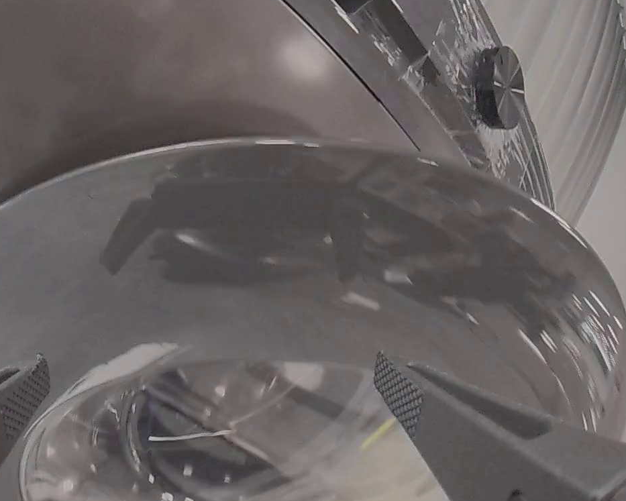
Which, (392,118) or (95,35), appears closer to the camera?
(95,35)

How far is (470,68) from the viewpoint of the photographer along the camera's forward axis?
0.215 m

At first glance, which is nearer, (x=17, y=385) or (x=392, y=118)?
(x=17, y=385)

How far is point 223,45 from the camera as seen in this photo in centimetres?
13.5

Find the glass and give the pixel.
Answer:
(233, 478)

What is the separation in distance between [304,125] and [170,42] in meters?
0.081

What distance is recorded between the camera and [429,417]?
83 millimetres

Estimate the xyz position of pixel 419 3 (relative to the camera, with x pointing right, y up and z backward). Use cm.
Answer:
(6.8, 13.3, -16.9)

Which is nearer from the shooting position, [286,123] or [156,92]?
[156,92]

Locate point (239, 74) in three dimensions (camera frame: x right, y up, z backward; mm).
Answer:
(-31, 81, -146)

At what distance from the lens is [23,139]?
4.33 inches

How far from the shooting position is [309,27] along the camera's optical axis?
15.1 centimetres

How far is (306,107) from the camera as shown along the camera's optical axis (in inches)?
6.79

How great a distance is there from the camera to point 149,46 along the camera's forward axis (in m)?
0.119

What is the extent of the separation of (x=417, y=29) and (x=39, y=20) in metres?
0.192

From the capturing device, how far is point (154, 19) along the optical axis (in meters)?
0.114

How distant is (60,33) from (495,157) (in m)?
0.304
